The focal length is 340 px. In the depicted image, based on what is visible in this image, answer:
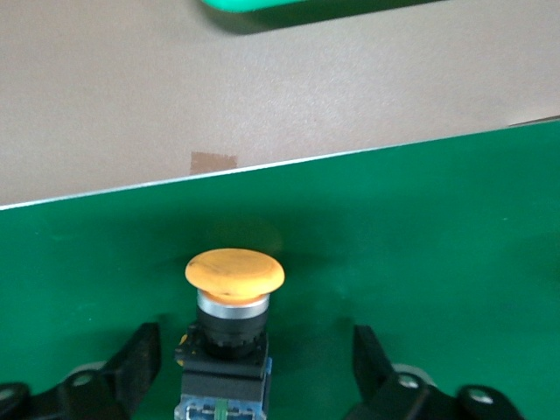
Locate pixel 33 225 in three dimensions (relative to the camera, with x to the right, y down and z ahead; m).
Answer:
(-0.111, 0.006, 0.149)

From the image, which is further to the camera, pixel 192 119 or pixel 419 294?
pixel 192 119

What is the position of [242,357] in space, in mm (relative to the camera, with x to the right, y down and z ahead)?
(-16, 59, 136)

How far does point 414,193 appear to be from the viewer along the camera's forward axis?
14.8 centimetres

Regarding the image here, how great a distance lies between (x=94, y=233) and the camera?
5.90 inches

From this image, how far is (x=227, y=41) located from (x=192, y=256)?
5.37 inches

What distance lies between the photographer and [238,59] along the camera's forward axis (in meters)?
0.208

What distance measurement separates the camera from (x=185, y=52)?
8.17 inches

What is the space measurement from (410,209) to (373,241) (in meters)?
0.021

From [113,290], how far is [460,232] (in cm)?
15.9

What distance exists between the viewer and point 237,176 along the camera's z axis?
14.7cm

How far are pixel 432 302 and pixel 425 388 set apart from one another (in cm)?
5.9

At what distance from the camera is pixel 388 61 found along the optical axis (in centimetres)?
20.8

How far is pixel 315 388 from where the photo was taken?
16.0cm

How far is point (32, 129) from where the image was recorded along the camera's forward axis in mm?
214

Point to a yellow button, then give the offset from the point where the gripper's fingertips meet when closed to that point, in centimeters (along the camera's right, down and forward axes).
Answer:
(234, 273), offset (-0.8, -3.5, -3.0)

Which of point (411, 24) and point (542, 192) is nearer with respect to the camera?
point (542, 192)

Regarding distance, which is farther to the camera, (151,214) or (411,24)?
(411,24)
